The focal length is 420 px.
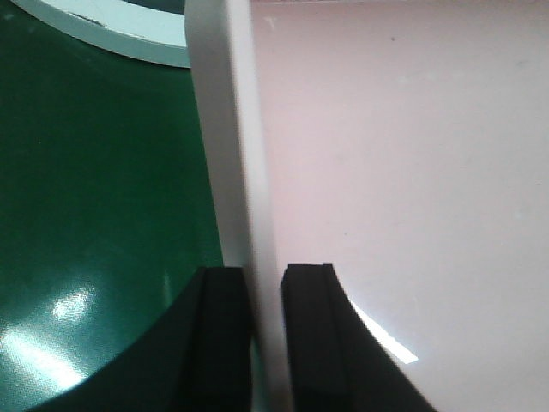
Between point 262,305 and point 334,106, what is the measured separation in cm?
12.4

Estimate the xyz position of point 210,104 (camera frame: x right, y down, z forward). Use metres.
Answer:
(-0.019, -0.029, 0.150)

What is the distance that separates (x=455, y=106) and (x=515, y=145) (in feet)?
0.126

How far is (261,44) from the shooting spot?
0.186 m

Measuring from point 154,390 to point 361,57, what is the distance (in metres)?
0.174

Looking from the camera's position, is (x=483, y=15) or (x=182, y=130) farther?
(x=182, y=130)

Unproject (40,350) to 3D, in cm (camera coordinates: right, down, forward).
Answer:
(-16.7, 12.1, 31.8)

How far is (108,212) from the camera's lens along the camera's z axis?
36.7 cm

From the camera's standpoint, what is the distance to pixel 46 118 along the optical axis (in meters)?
0.390

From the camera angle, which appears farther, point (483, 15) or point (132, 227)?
point (132, 227)

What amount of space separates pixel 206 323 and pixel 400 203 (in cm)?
13.6

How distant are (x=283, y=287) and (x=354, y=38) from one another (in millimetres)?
142

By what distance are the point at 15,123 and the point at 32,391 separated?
0.225m

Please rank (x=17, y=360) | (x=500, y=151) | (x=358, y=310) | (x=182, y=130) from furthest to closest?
(x=182, y=130) → (x=17, y=360) → (x=500, y=151) → (x=358, y=310)

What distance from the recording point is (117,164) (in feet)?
1.266

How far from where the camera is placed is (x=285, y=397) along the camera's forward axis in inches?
3.66

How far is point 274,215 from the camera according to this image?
18.9cm

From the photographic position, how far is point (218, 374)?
0.077 meters

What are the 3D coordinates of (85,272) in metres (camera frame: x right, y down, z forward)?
(-0.145, 0.069, 0.344)

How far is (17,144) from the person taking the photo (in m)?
0.374

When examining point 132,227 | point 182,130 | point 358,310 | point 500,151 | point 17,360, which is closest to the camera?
point 358,310

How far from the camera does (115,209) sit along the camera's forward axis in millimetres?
369

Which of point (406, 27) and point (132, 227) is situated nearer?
point (406, 27)
